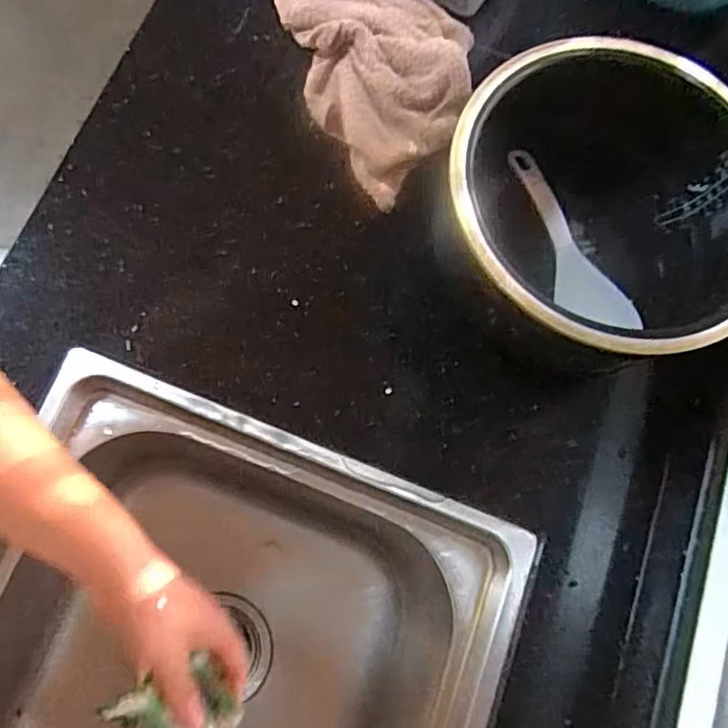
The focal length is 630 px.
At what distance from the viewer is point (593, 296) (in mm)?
542

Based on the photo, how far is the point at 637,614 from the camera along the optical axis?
1.633ft

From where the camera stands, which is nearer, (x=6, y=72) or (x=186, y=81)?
(x=186, y=81)

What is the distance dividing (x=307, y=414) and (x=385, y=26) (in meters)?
0.350

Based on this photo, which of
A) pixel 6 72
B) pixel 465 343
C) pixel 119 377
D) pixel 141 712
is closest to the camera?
pixel 141 712

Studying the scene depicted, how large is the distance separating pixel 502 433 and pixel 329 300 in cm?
17.8

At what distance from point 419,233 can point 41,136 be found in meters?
1.247

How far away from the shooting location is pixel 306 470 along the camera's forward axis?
19.77 inches

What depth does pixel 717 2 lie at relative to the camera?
0.643 metres

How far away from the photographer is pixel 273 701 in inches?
25.47

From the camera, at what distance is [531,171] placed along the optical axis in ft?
1.792

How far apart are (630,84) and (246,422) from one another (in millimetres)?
390

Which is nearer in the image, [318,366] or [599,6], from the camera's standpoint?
[318,366]

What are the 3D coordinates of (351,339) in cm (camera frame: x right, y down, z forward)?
(-1.2, -2.0, 52.1)

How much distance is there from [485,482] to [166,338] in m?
0.281

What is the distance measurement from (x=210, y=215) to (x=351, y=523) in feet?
1.073

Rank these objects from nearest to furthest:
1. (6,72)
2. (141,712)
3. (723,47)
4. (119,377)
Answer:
(141,712) < (119,377) < (723,47) < (6,72)

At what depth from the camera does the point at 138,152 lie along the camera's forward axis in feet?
1.778

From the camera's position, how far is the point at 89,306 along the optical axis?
19.44 inches

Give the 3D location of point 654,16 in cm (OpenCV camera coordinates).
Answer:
(28.8, -34.9, 66.9)

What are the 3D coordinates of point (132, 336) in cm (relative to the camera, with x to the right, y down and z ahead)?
(-18.9, -2.2, 49.5)

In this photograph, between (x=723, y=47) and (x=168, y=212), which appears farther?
(x=723, y=47)

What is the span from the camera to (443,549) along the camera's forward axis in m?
0.510
